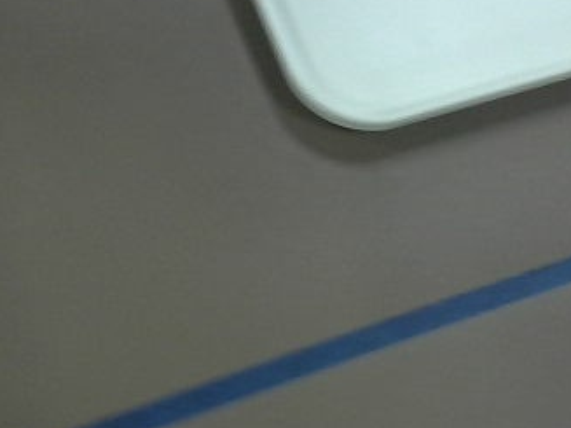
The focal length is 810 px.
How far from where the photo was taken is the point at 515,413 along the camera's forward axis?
0.300 meters

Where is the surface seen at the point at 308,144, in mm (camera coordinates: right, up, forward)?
(9, 28, 328)

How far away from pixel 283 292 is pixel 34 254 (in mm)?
93

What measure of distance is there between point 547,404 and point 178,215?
15.7cm

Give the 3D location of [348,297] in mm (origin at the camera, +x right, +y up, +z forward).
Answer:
(24, -32, 307)

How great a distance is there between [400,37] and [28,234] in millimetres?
172

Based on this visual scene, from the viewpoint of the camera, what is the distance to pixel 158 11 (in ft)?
1.114

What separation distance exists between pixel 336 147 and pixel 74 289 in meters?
0.117

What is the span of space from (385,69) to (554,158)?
3.12 inches

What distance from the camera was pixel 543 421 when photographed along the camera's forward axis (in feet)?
0.986

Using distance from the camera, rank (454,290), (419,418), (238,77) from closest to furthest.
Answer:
(419,418), (454,290), (238,77)

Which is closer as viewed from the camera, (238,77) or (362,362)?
(362,362)

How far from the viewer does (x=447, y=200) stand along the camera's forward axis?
328mm

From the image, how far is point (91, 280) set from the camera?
296 mm

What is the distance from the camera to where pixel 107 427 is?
277 mm

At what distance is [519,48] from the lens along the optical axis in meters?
0.355

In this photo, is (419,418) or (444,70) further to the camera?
(444,70)

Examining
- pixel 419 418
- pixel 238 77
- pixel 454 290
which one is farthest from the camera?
pixel 238 77

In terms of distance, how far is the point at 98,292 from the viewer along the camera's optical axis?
29.5cm

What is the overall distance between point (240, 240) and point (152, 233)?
3.3cm

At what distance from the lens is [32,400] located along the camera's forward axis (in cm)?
27.8

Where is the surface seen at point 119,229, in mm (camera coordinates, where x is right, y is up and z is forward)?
(-62, -6, 305)

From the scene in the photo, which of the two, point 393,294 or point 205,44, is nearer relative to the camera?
point 393,294
